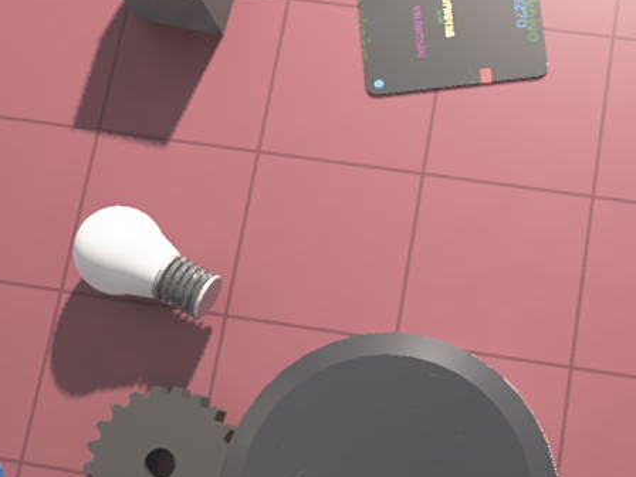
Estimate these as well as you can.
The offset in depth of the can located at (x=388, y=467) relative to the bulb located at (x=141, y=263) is -0.13 m.
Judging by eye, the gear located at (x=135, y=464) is 0.30 m from the camera.
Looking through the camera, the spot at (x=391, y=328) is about 0.30 m away.
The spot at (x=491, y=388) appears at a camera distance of 0.16 m.
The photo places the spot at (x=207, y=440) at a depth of 0.29 m.
